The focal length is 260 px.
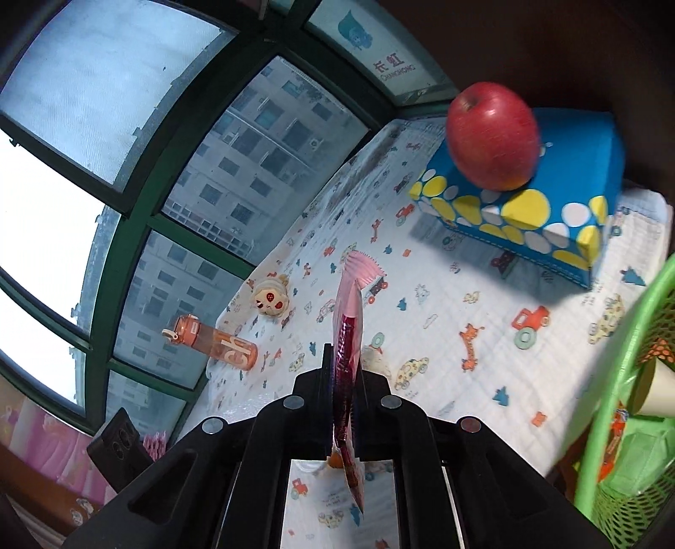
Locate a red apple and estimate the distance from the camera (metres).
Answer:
(494, 135), 0.132 metres

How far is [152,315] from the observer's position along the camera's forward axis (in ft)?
2.330

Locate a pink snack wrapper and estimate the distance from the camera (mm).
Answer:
(348, 334), 81 mm

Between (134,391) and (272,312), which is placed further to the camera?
(134,391)

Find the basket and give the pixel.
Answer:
(625, 422)

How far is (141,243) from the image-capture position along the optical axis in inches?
22.93

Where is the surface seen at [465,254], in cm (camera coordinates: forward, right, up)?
(28.9, 15.7, 4.1)

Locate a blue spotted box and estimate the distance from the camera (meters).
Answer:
(549, 203), 0.136 meters

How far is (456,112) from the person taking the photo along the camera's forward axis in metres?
0.152

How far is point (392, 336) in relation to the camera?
1.067ft

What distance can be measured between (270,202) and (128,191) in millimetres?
421

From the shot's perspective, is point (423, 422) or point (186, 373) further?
point (186, 373)

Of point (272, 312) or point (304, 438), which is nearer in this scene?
point (304, 438)

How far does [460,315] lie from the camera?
10.27 inches

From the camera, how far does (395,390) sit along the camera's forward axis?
0.924 ft

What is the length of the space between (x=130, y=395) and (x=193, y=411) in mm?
303

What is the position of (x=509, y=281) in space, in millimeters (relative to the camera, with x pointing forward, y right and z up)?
(227, 179, 7)

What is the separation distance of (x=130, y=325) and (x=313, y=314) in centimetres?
69.9

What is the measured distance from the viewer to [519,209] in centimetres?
15.8

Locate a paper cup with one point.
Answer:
[658,389]

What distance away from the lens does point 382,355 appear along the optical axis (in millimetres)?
323

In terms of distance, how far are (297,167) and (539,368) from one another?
0.722 m
